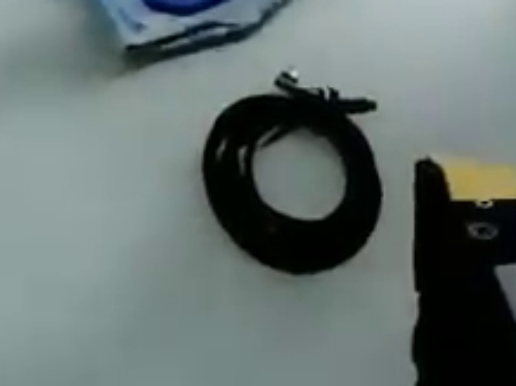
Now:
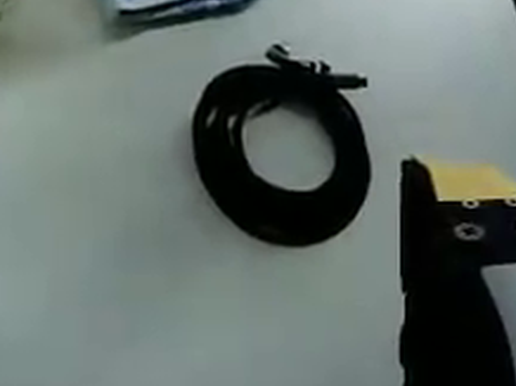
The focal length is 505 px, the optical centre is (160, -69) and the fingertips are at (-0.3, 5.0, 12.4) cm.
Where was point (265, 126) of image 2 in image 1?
[275, 155]
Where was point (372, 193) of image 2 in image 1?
[383, 219]
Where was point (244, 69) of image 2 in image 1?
[254, 99]
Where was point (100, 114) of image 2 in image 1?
[109, 150]
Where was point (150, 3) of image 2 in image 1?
[157, 36]
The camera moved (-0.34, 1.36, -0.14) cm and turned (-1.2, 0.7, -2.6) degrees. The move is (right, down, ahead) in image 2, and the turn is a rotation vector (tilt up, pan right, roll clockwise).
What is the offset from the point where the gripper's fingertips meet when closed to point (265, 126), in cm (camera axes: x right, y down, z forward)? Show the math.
In image 1: (275, 155)
Lens distortion: too large to triangulate
Depth ≈ 26.6 cm
Right of the camera ≈ 5.9 cm
Down from the camera ≈ 11.0 cm
Offset = (right, down, depth) - fingertips = (5.9, 11.0, 26.6) - (-0.3, 5.0, 12.4) = (6.2, 6.0, 14.2) cm
Would the fingertips close on that exact spot? no
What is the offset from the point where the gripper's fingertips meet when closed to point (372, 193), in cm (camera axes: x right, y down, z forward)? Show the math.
In image 1: (383, 219)
Lens distortion: too large to triangulate
Depth ≈ 23.0 cm
Right of the camera ≈ 11.6 cm
Down from the camera ≈ 14.2 cm
Offset = (right, down, depth) - fingertips = (11.6, 14.2, 23.0) - (-0.3, 5.0, 12.4) = (11.9, 9.2, 10.6) cm
Would the fingertips close on that exact spot? no
